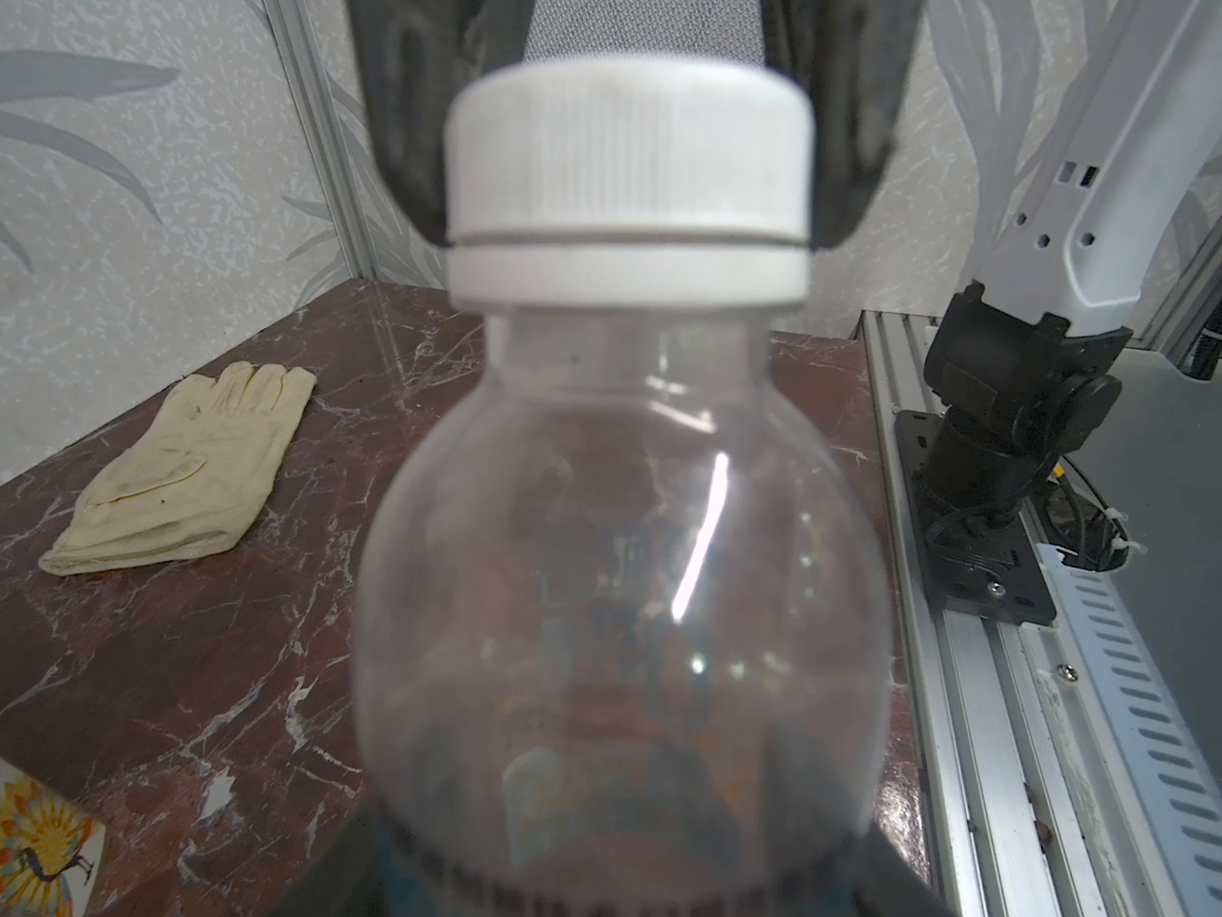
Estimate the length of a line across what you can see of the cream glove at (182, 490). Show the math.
True size ≈ 23.9 cm
Opposite edges: (113, 569), (292, 367)
Size in pixels = √((292 - 113)² + (569 - 367)²) = 270 px
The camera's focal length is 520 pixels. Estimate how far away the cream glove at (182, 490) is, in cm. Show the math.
Distance from the camera = focal length × true size / size in pixels = 520 × 23.9 / 270 = 46.0 cm
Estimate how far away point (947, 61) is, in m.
0.49
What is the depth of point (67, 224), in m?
0.48
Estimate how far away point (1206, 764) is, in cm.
26.4
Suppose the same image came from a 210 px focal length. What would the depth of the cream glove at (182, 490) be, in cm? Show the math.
Distance from the camera = focal length × true size / size in pixels = 210 × 23.9 / 270 = 18.6 cm
